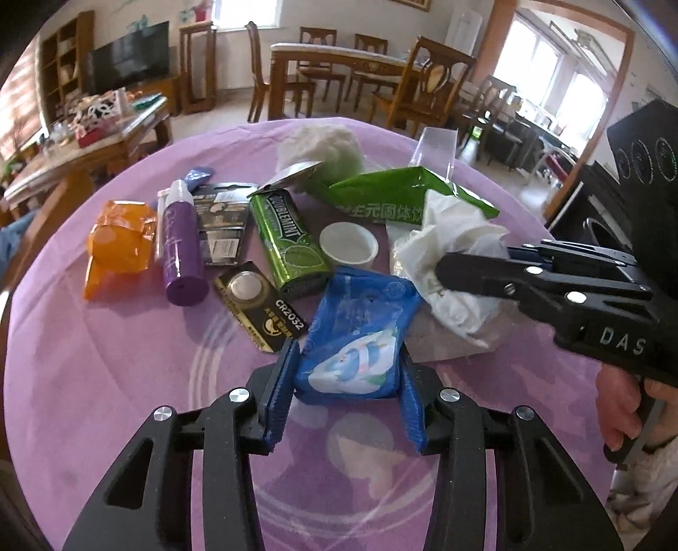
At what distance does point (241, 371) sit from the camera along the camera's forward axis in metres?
0.127

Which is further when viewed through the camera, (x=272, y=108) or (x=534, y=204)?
(x=534, y=204)

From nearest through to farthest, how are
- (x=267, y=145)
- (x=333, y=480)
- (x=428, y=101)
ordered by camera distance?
1. (x=333, y=480)
2. (x=267, y=145)
3. (x=428, y=101)

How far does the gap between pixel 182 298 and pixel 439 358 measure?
0.157 metres

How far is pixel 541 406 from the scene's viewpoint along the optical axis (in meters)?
0.137

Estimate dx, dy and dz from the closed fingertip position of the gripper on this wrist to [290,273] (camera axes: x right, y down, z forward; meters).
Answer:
(-0.026, -0.041, 0.008)

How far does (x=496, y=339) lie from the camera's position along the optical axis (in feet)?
0.419

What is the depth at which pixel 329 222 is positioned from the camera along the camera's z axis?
0.648 ft

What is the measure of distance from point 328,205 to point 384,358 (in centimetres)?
14.4

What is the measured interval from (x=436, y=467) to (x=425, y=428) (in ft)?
0.232

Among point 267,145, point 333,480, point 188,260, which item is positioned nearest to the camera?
point 333,480

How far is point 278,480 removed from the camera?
3.83 inches

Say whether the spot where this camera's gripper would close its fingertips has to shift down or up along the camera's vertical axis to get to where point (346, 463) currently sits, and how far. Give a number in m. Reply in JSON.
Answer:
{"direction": "down", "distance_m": 0.054}

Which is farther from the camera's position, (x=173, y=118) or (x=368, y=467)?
(x=173, y=118)

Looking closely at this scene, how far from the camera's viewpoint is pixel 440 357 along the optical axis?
0.480ft

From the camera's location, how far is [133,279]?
0.469ft

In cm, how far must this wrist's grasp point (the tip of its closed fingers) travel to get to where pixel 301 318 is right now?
3.1

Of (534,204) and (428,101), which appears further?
(534,204)

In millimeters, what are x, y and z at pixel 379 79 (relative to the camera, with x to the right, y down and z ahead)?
(441, -2273, 2232)

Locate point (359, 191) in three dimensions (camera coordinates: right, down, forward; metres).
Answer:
(0.014, -0.065, 0.176)

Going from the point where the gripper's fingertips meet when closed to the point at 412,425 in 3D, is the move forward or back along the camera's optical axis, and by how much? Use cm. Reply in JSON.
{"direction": "back", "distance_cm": 5.1}

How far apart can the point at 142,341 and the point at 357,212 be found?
169 mm

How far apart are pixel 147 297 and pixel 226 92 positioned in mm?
3378

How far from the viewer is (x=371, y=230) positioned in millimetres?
195

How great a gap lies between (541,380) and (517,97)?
350.8cm

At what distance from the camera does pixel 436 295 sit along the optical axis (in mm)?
130

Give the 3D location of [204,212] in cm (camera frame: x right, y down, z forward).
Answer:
(-10.3, -5.4, 17.6)
